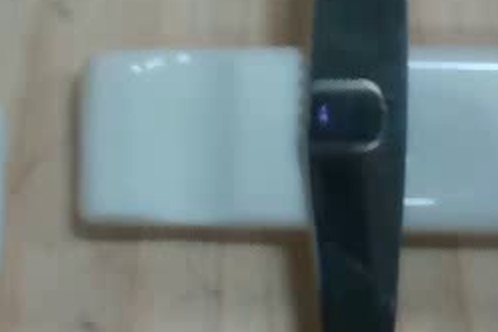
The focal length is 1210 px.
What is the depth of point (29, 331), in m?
0.234
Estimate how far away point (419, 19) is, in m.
0.235
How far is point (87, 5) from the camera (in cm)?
23.7
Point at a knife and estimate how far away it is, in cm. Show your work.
Position in the image: (357, 127)
Edge pixels: (306, 149), (404, 151)
Size in pixels = sqrt((404 - 306)^2 + (151 - 149)^2) = 98 px
Actual size ≈ 1.8 cm
Distance from the camera = focal length * actual size / size in pixels = 1210 * 1.8 / 98 = 22.2 cm
